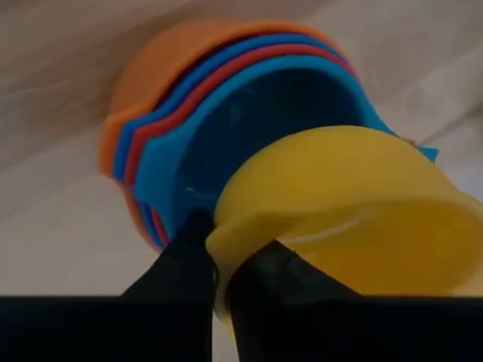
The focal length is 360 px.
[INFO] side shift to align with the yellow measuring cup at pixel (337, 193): 0.026 metres right
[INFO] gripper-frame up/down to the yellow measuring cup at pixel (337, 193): 0.019 metres up
